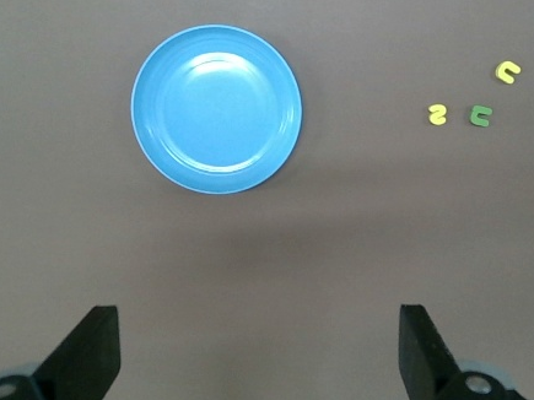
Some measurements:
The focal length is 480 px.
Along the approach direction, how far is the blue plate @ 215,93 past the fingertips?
16.1in ahead.

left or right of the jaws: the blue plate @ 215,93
For the blue plate @ 215,93, it's left.

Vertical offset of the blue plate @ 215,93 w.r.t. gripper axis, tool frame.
That's 3.0in up, gripper frame.

